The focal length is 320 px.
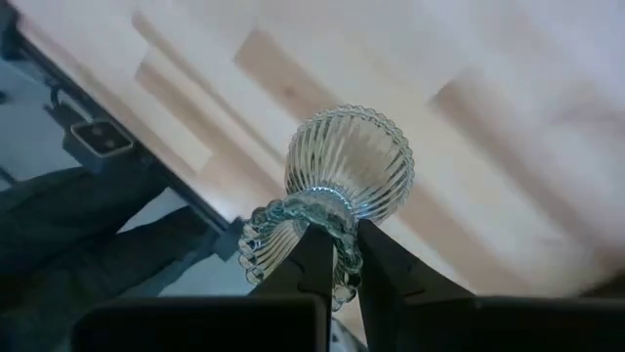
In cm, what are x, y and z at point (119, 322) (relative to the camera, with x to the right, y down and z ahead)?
(-2.1, 1.6, 3.5)

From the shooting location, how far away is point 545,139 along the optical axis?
0.250 m

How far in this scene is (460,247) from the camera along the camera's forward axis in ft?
0.984

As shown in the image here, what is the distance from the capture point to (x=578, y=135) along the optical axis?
24.2 cm

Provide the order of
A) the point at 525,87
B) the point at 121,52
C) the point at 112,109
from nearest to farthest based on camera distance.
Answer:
the point at 525,87
the point at 121,52
the point at 112,109

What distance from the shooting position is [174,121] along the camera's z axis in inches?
13.28

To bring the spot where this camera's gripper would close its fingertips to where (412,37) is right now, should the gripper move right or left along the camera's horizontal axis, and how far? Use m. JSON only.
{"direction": "right", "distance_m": 0.068}

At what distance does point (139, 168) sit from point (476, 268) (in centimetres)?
37.1

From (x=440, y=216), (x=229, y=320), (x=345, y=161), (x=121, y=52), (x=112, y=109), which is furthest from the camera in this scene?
(x=112, y=109)

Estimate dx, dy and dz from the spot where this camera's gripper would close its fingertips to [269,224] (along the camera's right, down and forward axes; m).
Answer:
(-0.026, -0.002, 0.000)

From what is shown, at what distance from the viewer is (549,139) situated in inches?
9.80

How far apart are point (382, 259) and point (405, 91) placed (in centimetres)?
21.9

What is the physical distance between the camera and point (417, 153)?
28.0 centimetres

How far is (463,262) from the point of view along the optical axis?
304 mm

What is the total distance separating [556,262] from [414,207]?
5.22 inches

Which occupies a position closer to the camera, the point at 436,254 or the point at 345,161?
the point at 345,161

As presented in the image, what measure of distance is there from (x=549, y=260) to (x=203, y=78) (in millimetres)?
363

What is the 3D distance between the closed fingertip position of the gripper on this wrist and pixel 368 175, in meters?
0.027

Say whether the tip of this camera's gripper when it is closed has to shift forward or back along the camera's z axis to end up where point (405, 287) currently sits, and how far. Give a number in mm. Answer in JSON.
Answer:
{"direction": "back", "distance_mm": 47}

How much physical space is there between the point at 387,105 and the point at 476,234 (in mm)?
145

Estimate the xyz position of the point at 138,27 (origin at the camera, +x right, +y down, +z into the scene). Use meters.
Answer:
(-0.173, -0.147, 0.311)

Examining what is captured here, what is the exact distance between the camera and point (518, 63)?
23.6 centimetres

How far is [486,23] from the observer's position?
0.764 ft

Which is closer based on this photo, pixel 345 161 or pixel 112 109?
pixel 345 161

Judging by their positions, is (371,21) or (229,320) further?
(371,21)

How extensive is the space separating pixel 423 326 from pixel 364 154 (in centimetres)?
8.5

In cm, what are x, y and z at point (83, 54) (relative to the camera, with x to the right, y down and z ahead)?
(-24.8, -13.2, 34.0)
